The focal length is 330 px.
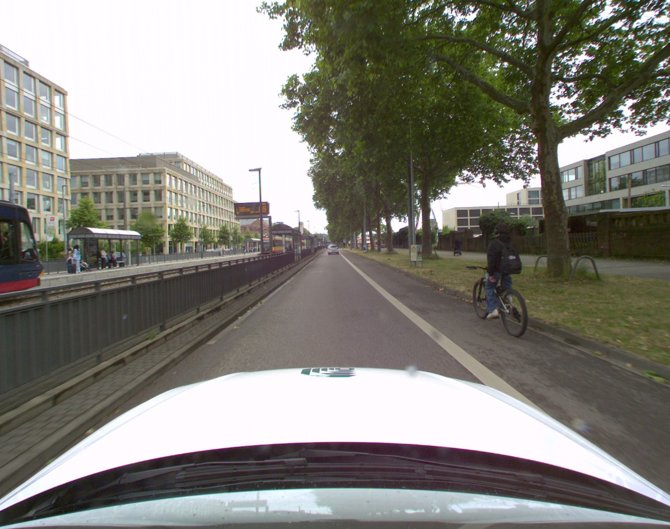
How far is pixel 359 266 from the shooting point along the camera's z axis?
21.3m

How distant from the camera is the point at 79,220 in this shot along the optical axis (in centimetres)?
3644

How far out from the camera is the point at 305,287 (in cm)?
1219

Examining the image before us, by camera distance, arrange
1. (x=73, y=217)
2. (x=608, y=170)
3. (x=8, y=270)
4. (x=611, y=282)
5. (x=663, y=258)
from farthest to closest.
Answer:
(x=608, y=170) → (x=73, y=217) → (x=663, y=258) → (x=8, y=270) → (x=611, y=282)

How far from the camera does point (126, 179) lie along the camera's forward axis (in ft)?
225

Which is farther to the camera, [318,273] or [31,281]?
[318,273]

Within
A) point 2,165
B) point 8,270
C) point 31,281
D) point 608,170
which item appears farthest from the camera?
point 608,170

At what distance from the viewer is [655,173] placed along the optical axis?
52632mm

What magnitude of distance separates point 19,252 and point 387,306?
12.6 meters

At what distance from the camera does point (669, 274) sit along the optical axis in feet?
34.8

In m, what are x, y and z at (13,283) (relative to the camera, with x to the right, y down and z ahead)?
(-10.73, 0.64, 10.53)

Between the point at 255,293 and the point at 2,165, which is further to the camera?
the point at 2,165

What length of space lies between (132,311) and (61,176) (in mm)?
68781

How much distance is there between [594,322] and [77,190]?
8896 centimetres

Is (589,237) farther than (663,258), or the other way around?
(589,237)

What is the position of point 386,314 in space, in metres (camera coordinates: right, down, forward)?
(1.07, 1.03, 7.03)

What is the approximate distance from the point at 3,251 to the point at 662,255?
86.6 feet

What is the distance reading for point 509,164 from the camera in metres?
22.4

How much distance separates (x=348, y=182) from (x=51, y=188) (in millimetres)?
52844

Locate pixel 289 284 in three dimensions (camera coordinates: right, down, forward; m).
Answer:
(-1.95, 0.80, 13.65)

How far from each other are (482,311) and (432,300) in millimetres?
2011

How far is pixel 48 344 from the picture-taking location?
10.1 feet

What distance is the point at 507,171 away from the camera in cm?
2218
